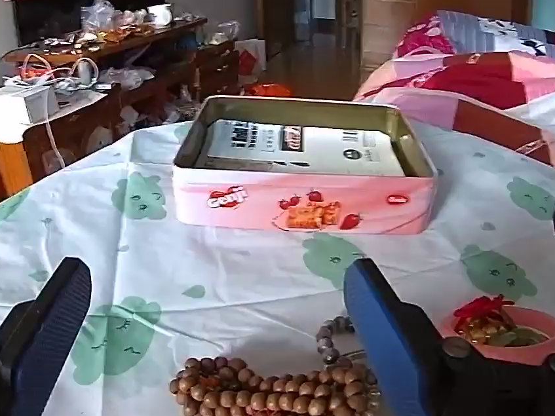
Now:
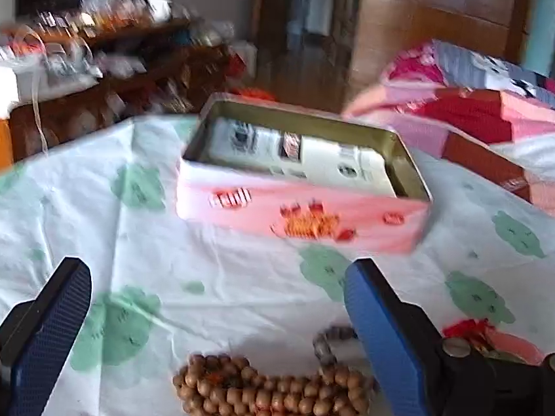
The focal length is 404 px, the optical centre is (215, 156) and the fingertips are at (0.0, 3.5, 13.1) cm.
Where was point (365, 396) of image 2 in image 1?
[365, 391]
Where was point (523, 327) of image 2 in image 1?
[546, 299]
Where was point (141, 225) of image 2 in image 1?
[142, 234]
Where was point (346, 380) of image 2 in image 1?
[343, 377]
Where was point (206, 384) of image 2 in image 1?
[199, 389]
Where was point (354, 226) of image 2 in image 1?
[358, 211]
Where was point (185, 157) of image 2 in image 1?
[177, 162]
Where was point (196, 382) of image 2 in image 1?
[190, 387]
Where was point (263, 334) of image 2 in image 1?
[266, 332]
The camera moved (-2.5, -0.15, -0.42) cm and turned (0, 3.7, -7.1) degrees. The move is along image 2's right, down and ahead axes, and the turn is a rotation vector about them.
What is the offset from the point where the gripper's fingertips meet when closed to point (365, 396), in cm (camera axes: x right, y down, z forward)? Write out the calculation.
Match in image 1: (365, 391)
Lens distortion: too large to triangulate
Estimated depth ≈ 13.8 cm
Right of the camera ≈ 6.3 cm
Down from the camera ≈ 10.0 cm
Offset = (right, down, depth) − fingertips = (6.3, 10.0, 13.8) − (0.0, 3.5, 13.1) = (6.3, 6.5, 0.7) cm
If I closed now, would that point be between the fingertips? no
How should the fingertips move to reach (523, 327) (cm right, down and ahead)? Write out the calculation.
Match in image 1: (546, 299)
Lens distortion: too large to triangulate
Estimated depth ≈ 20.3 cm
Right of the camera ≈ 21.7 cm
Down from the camera ≈ 12.0 cm
Offset = (right, down, depth) − fingertips = (21.7, 12.0, 20.3) − (0.0, 3.5, 13.1) = (21.7, 8.5, 7.2) cm
If I closed now, would that point be between the fingertips? no
